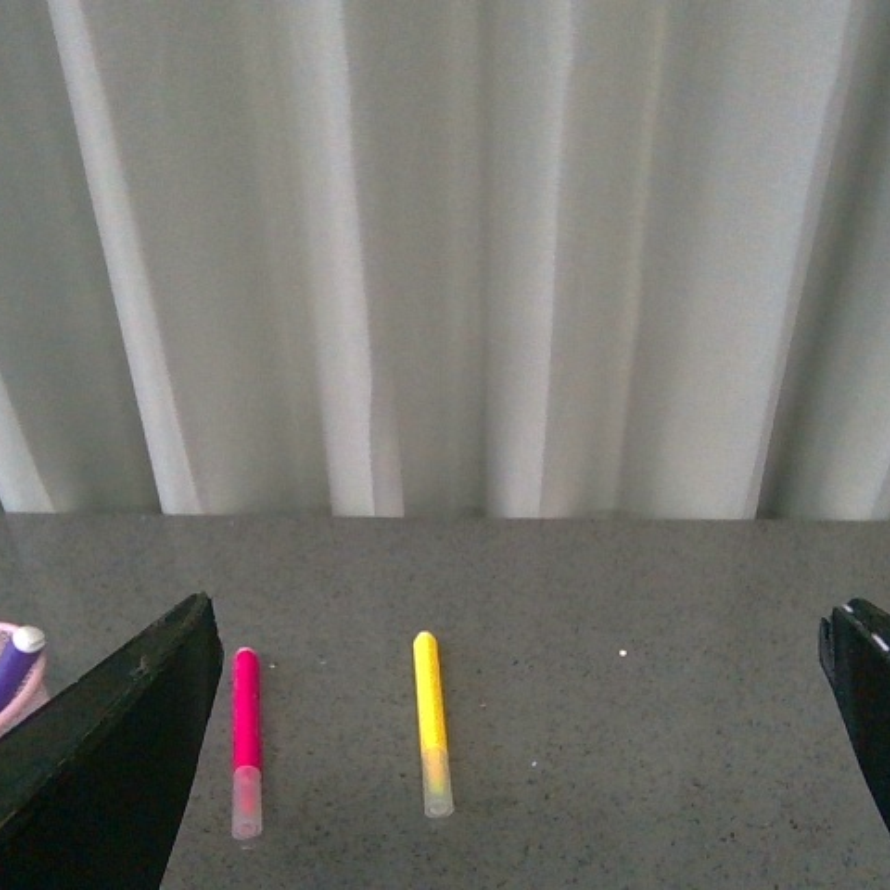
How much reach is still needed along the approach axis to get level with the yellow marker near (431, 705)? ~24 centimetres
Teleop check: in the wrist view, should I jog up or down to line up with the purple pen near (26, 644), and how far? down: 20 centimetres
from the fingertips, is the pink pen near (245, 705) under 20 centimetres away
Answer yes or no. no
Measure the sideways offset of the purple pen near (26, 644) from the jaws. left: 22 centimetres
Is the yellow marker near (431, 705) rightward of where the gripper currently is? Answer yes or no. no
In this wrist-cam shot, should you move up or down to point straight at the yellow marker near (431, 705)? down
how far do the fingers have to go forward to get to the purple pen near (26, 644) ~20 centimetres
